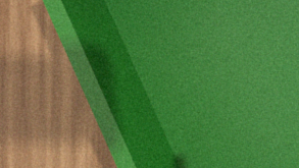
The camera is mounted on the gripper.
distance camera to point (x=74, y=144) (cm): 21.9
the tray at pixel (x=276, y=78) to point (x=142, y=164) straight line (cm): 5.6
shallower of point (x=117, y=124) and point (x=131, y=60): point (x=117, y=124)
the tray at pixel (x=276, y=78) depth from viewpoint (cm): 19.0
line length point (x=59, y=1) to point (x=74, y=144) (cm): 7.0
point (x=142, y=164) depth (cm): 17.2
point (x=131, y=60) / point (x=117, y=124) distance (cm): 4.2
